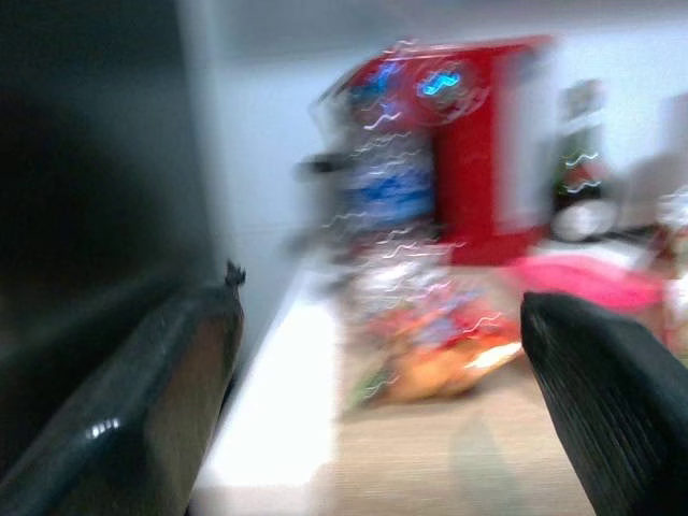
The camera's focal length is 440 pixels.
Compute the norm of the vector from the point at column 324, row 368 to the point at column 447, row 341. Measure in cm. Somewhere around 10.6 centimeters.
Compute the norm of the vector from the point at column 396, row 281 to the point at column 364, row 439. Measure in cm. Somewhere around 16.4 centimeters.
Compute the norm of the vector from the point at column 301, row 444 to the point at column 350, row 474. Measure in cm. Somewhere around 3.4 centimeters.
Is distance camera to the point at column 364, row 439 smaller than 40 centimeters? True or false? True.
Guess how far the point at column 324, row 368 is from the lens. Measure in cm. 32.7 centimeters or so.
